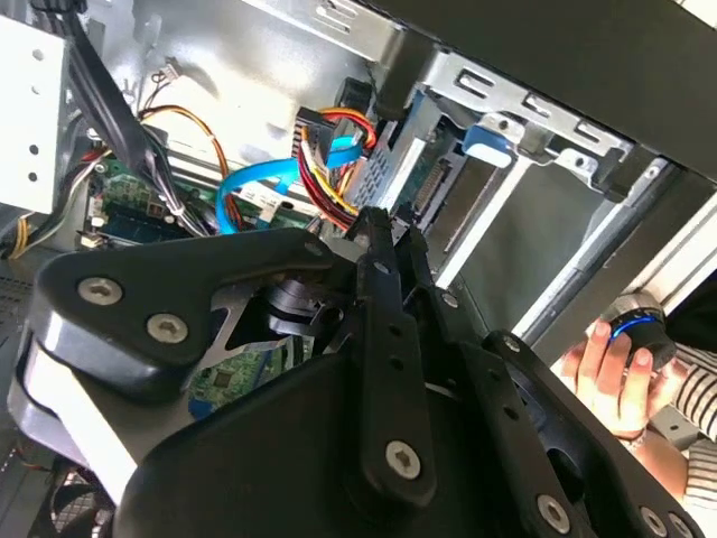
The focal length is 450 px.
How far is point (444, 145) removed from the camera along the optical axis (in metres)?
0.167

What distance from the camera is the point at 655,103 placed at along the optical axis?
0.457 feet

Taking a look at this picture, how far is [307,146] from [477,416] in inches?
4.69

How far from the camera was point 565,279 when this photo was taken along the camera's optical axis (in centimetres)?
18.7

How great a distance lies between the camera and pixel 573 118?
0.144 meters

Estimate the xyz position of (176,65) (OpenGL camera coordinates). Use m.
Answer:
(-0.112, 0.125, -0.274)

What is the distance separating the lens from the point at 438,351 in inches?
4.25

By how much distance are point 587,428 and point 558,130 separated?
0.097m

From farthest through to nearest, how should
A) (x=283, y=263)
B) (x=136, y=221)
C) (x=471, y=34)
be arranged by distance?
(x=136, y=221) → (x=471, y=34) → (x=283, y=263)

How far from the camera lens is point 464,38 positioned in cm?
12.3

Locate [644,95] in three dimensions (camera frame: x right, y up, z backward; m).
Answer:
(0.090, 0.053, -0.137)

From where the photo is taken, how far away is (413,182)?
0.179 m

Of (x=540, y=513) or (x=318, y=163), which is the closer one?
(x=540, y=513)

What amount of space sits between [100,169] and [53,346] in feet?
0.873

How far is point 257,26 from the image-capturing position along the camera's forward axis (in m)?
0.267

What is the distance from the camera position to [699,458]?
647 mm

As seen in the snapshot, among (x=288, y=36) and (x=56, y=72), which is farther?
(x=288, y=36)

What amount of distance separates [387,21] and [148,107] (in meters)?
0.205

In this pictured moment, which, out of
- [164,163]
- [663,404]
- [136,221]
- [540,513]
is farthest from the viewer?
[663,404]

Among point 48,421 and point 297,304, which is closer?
point 48,421

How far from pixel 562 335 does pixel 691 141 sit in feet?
0.295

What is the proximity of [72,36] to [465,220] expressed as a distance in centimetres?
15.6

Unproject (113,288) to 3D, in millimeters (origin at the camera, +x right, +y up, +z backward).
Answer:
(-39, -4, -72)
